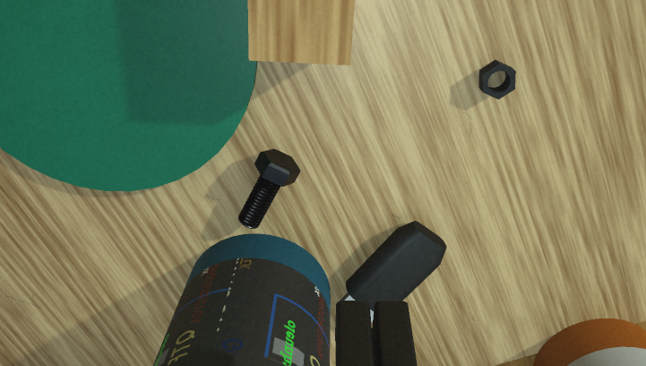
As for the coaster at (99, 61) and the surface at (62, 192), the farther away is the surface at (62, 192).
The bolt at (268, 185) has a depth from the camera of 17.3 centimetres.
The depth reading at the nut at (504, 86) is 16.3 centimetres.
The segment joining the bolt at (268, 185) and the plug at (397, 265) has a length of 5.3 centimetres.
